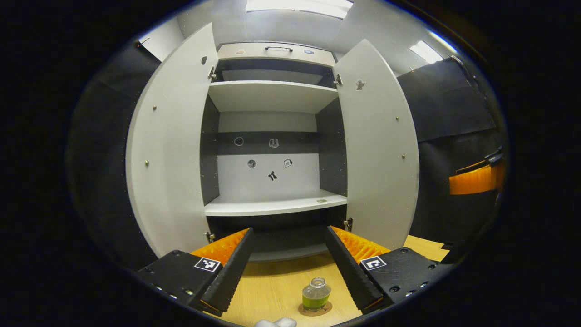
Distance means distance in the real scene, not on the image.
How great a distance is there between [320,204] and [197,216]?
0.36m

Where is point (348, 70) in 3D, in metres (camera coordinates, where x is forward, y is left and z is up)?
(0.376, -0.188, 0.374)

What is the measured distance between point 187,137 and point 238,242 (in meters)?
0.28

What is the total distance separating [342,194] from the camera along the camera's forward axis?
1.726ft

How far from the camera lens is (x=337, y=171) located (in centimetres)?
55.5

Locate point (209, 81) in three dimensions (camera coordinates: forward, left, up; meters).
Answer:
(0.316, 0.256, 0.291)

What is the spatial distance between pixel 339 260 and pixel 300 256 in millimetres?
399

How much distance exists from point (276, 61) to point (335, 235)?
2.011 feet

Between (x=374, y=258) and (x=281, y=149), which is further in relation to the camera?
(x=281, y=149)

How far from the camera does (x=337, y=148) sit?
1.763 ft

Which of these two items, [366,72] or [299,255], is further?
[299,255]

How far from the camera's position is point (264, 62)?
0.41m

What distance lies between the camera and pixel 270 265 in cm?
47.2

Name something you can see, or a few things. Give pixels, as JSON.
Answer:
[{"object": "table", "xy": [272, 295]}, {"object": "round coaster", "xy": [315, 309]}]

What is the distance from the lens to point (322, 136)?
0.67 metres

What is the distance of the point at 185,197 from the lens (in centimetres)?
24.6

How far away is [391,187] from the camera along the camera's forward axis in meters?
0.29

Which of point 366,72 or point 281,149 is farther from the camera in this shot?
point 281,149
